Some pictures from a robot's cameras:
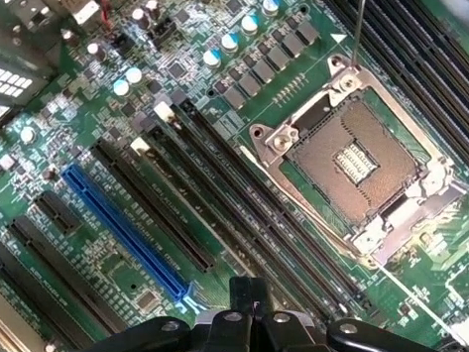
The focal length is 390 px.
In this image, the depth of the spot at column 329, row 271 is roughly 211 mm.
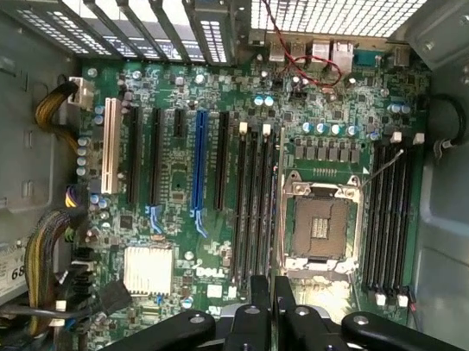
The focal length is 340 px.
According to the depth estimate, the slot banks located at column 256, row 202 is 315 mm from the camera.
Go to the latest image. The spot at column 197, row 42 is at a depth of 263 mm.
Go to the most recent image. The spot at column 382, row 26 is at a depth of 257 mm.
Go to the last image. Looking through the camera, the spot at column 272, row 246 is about 316 mm away.
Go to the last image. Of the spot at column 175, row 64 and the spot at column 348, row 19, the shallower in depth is the spot at column 348, row 19.
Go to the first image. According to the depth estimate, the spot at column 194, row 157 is 210 mm from the camera.
